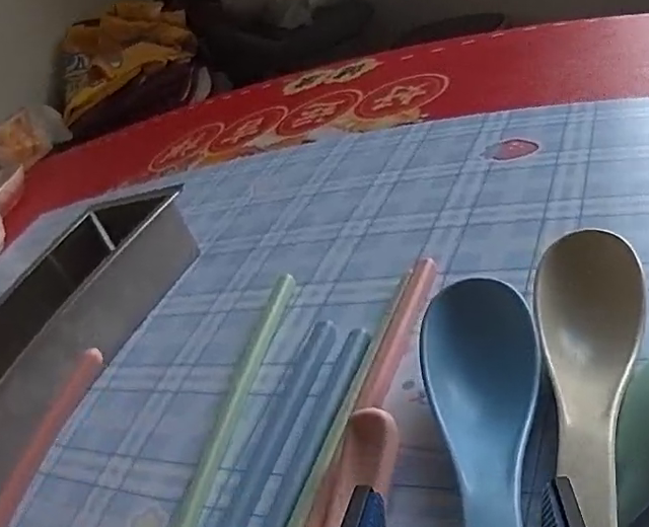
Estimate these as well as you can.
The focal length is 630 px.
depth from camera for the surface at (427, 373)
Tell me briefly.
18.1 centimeters.

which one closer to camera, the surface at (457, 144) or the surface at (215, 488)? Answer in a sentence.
That's the surface at (215, 488).

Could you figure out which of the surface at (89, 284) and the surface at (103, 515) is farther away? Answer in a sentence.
That would be the surface at (89, 284).

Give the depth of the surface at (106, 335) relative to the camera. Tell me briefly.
Depth: 29.7 centimeters.

